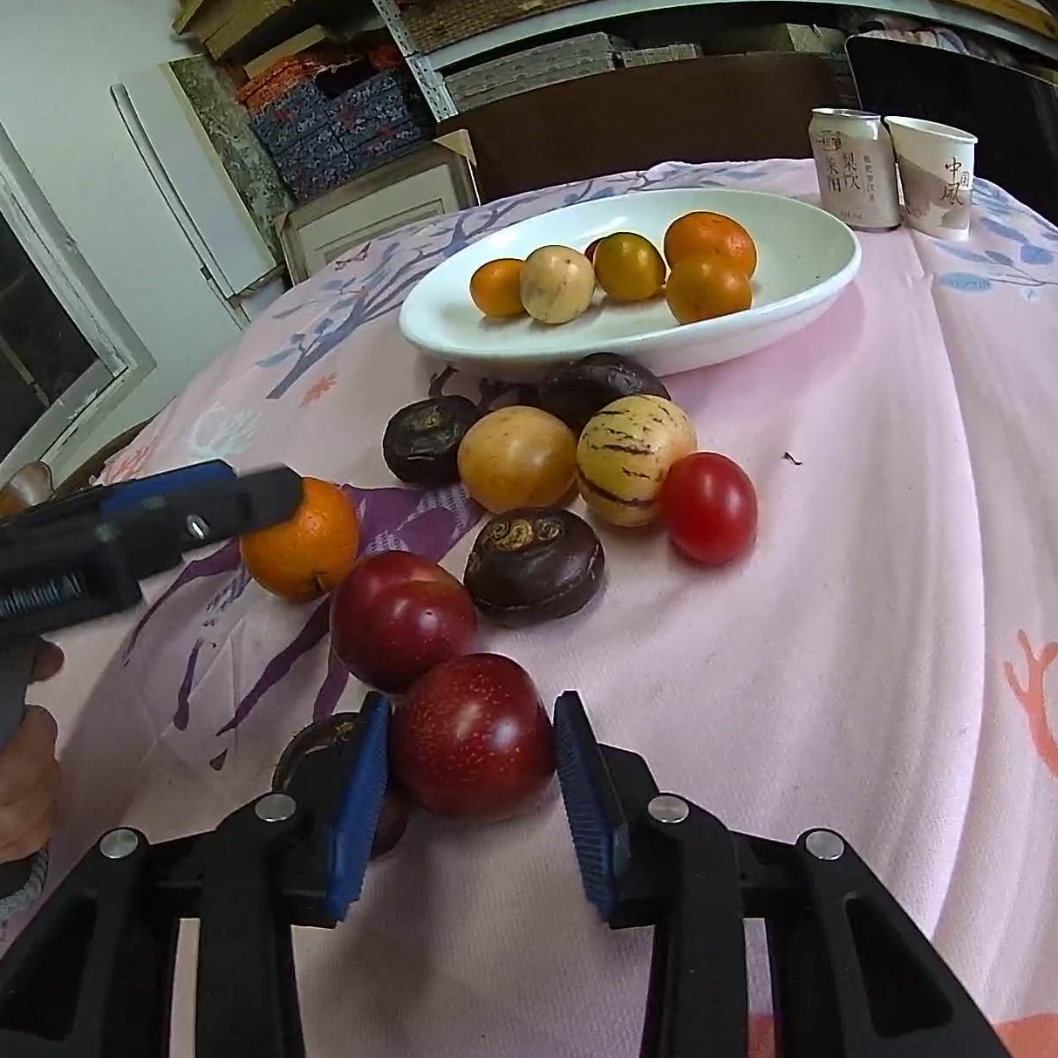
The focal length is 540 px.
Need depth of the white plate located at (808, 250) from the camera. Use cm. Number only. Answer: 21.7
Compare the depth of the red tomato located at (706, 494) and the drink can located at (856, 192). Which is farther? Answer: drink can
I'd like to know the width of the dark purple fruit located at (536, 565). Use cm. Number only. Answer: 3.9
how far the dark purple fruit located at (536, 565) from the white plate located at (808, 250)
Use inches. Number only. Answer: 10.1
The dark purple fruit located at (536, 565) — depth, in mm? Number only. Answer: 144
